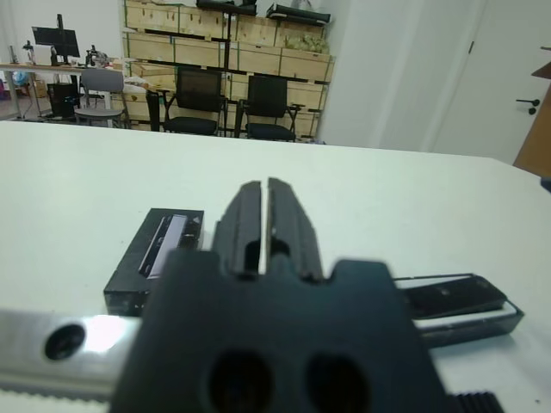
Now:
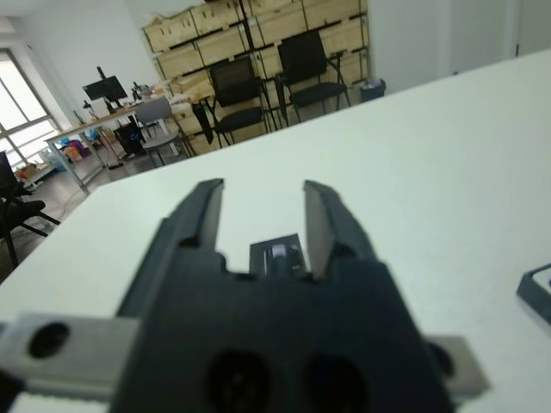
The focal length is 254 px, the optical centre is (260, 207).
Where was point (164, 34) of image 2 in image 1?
[145, 16]
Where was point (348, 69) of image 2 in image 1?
[301, 122]
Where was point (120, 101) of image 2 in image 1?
[70, 58]
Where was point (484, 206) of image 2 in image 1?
[361, 235]
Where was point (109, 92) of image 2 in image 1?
[60, 44]
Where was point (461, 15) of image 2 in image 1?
[396, 116]
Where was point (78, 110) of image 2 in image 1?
[16, 47]
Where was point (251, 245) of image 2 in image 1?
[152, 209]
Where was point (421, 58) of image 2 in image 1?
[358, 137]
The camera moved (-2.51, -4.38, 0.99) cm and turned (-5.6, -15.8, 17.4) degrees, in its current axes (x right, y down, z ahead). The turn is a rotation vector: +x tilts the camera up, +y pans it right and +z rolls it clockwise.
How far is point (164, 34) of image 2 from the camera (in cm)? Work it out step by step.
Match in image 1: (145, 16)
Lens distortion: small
Without the rotation = (145, 16) rotated by (5.6, 15.8, -17.4) degrees = (164, 31)
Shift in y = 31 - 34 = -3 px, too small to triangulate
Depth ≈ 270.9 cm
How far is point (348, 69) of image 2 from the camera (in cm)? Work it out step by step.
Match in image 1: (301, 122)
Lens distortion: small
Without the rotation = (301, 122) rotated by (5.6, 15.8, -17.4) degrees = (345, 65)
Shift in y = 65 - 69 = -4 px, too small to triangulate
Depth ≈ 254.5 cm
